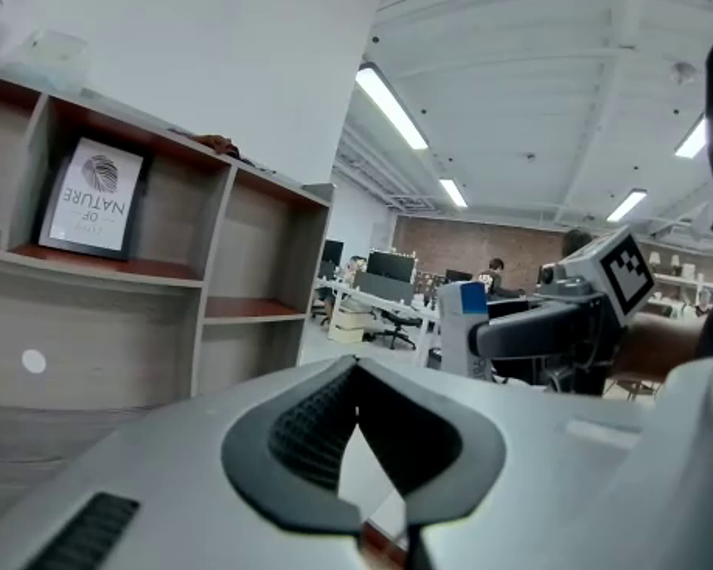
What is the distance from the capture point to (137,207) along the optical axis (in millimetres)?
322

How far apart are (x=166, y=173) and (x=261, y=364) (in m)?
0.55

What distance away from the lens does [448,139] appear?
2.43 metres

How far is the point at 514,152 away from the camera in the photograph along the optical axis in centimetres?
229.0

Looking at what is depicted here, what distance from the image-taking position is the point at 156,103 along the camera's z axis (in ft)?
0.90

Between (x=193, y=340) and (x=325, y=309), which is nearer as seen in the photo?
(x=193, y=340)

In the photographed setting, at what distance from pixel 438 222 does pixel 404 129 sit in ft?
10.21

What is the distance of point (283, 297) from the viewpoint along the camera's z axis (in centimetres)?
62.3

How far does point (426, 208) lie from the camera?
4.61 metres

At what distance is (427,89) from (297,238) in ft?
7.21

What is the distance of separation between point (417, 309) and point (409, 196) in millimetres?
2526

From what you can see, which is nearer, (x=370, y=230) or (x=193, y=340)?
(x=193, y=340)

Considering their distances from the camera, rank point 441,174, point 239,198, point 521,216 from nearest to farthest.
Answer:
point 239,198 → point 441,174 → point 521,216

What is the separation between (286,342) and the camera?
61.0 cm

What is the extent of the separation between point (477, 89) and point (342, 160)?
2.37m

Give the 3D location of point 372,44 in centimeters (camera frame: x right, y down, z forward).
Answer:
(15.3, -194.8, 131.0)

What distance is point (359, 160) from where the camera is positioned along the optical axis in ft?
11.27

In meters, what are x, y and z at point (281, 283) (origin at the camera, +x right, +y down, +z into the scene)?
(-0.204, -0.001, 0.628)

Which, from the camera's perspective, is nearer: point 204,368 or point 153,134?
point 153,134

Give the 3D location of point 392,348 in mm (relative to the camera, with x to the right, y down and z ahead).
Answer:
(500, 902, 3310)

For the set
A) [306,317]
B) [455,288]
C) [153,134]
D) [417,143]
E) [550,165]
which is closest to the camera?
[455,288]

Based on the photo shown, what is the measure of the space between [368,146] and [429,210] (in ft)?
7.65

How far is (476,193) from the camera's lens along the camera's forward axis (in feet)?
12.22
